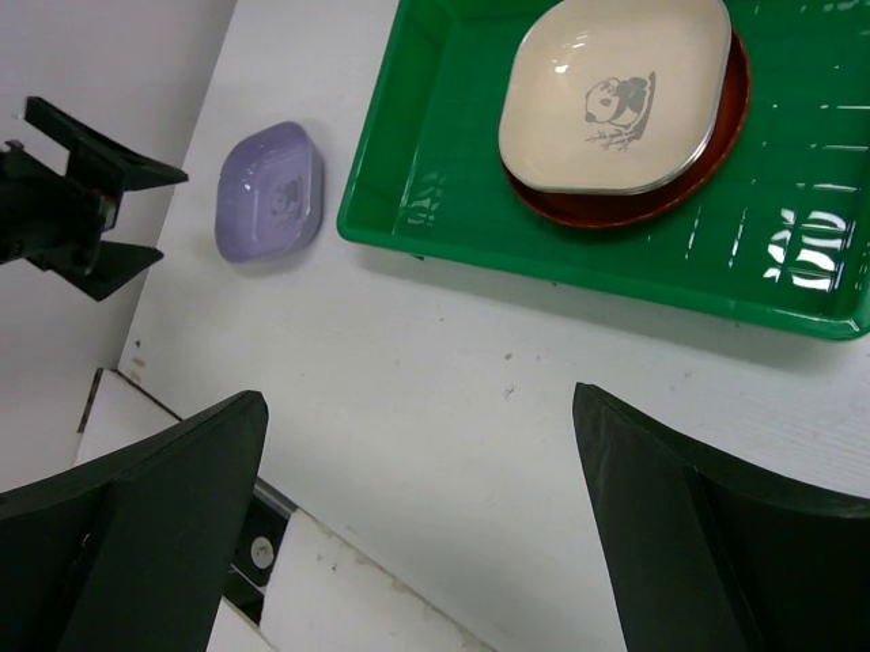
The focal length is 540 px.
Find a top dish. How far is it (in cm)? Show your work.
Location: (612, 105)
Opposite edges: (507, 97), (719, 97)
Span in the image = 719 − 507 = 212 px
True span ≈ 14.1 cm
Depth = focal length × true span ÷ span in the image = 540 × 14.1 ÷ 212 = 35.9 cm
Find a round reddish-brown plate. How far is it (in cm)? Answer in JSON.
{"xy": [581, 211], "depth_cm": 37.7}
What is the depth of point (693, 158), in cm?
31.9
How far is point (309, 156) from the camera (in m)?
0.529
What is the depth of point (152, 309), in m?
0.687
